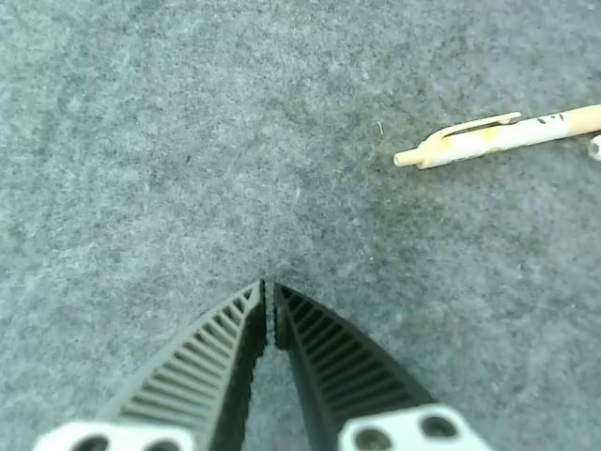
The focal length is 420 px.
Depth to the spot at (x=542, y=127), please. Measure in millimeters.
172mm.
Estimate the distance from the camera to the spot at (x=423, y=89). Measure in millimeters.
175mm.
how about the spot at (x=127, y=362), is it farther than 70mm from the camera
Yep.
Say which is nearer to the lens: the spot at (x=287, y=425) or the spot at (x=579, y=390).
The spot at (x=287, y=425).
How far off is the spot at (x=568, y=153) from whoever took this picture in millimeters?
181mm.
